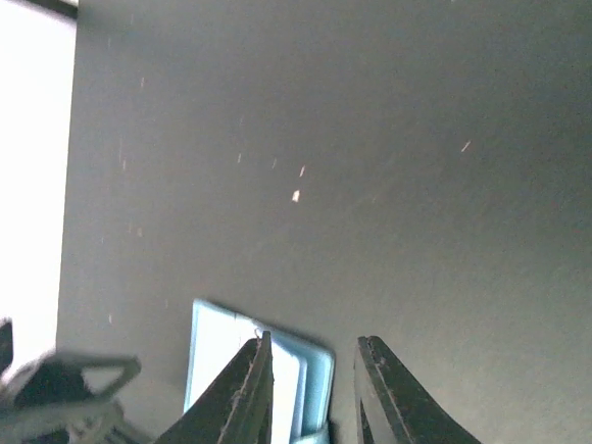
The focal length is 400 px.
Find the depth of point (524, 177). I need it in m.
About 0.177 meters
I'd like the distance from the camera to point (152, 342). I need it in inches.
About 16.8 inches
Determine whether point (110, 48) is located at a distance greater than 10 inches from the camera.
Yes
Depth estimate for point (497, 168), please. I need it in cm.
About 18.6 centimeters
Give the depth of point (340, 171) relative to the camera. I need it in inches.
About 10.1 inches
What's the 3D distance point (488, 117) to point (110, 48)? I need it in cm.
About 59.8 centimeters
